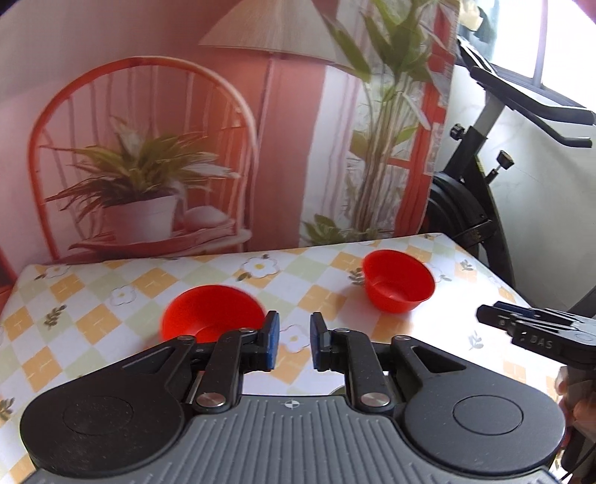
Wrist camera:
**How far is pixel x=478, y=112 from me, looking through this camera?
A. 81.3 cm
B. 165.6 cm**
A

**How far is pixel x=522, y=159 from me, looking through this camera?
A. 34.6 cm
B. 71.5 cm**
B

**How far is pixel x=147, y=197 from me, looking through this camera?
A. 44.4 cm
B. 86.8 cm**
A

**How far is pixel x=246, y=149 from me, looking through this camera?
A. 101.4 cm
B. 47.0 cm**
B

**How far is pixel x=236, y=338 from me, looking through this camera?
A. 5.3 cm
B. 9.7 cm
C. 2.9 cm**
B

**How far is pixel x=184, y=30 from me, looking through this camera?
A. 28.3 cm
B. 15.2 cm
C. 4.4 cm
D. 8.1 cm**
A

